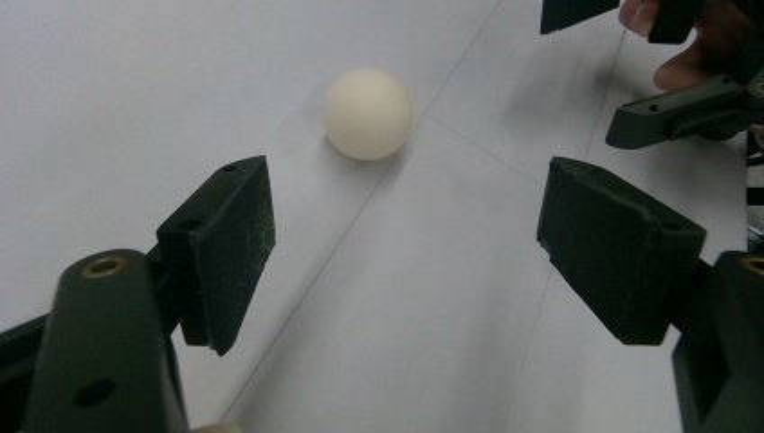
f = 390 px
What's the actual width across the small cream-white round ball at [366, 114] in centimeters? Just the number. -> 3.9
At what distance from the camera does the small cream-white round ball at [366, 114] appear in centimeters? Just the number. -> 16.1
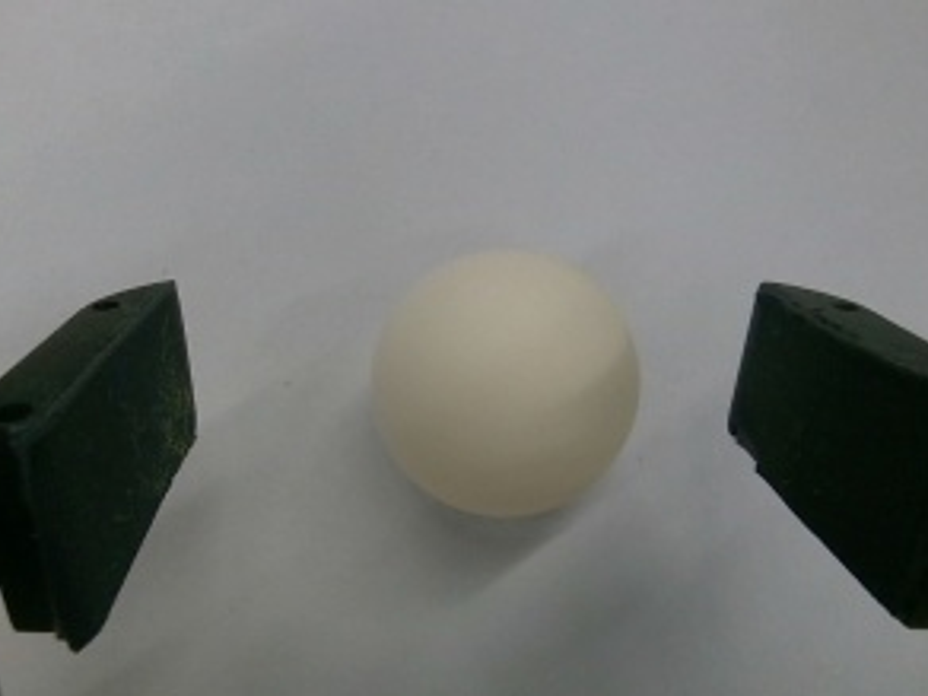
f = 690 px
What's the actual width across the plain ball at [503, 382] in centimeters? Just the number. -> 3.7
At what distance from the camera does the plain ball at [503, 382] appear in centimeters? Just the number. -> 8.9
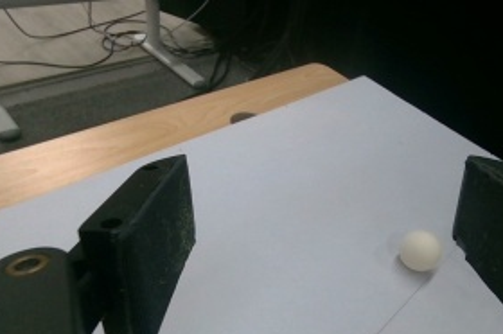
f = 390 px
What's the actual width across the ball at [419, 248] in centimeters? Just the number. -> 4.3
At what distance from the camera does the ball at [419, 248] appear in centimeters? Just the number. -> 38.4
